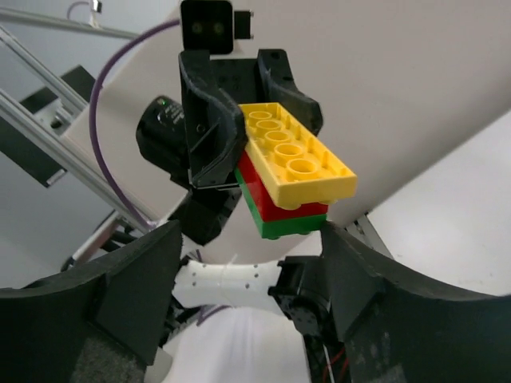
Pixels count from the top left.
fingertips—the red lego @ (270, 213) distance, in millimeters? 20
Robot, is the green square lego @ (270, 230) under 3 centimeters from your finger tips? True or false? true
